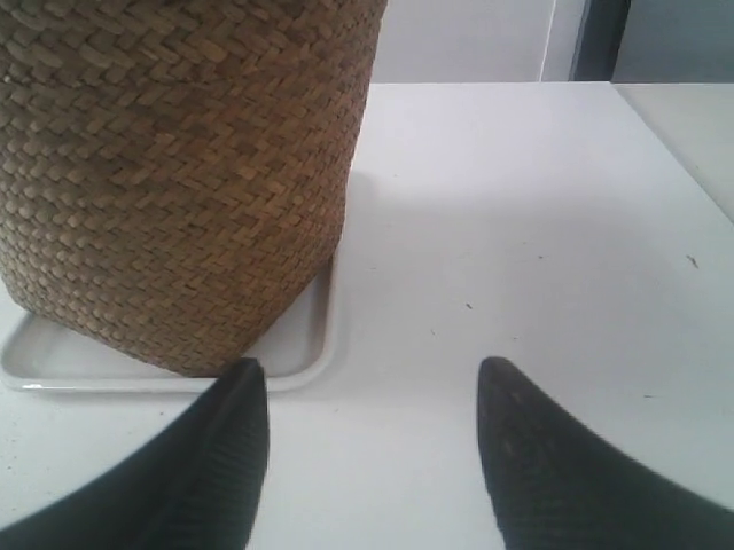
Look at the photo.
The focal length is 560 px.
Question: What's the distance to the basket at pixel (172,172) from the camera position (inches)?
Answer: Around 9.1 in

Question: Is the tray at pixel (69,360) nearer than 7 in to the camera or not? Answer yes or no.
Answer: No

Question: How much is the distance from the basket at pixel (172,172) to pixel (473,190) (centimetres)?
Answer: Around 32.9 cm

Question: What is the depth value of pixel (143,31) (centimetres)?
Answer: Around 18.6 cm

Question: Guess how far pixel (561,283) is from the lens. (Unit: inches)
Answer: Around 15.9 in

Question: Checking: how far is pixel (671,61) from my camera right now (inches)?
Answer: Around 40.0 in

